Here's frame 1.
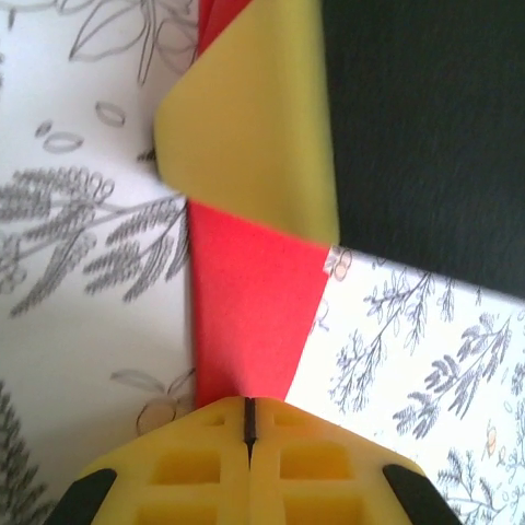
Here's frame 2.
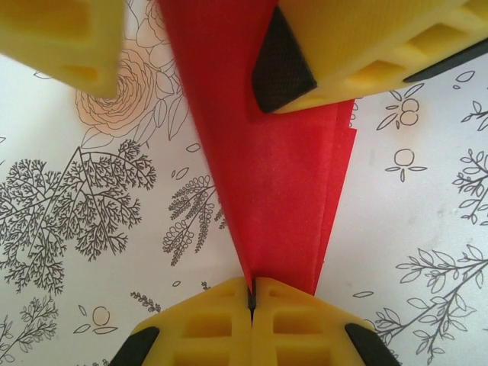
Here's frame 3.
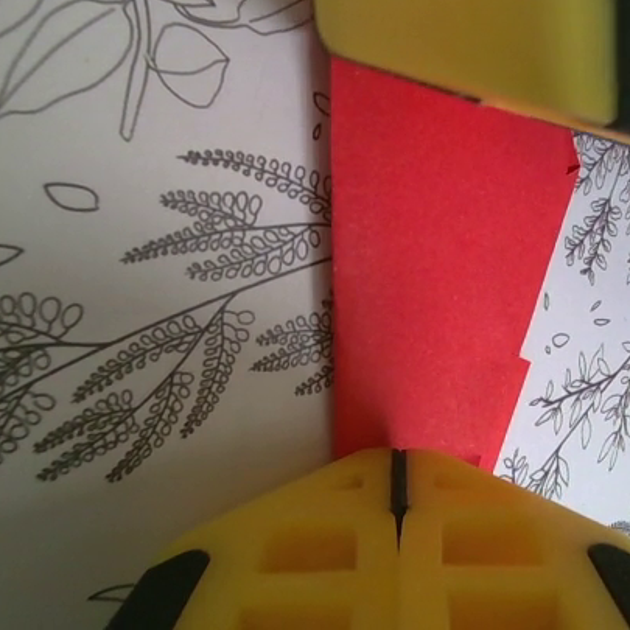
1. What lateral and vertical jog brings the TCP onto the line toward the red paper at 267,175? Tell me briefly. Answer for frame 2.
Translate 0.5 centimeters to the right and 3.1 centimeters up.
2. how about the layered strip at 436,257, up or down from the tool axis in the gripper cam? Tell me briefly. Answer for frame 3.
It's up.
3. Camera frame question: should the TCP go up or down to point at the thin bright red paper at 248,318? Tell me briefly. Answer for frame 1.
It's up.
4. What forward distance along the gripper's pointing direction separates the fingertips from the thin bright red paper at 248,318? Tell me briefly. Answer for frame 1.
Close to 1.3 centimeters.
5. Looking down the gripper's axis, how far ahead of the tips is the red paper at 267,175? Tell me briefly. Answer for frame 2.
Around 2.1 centimeters to go.
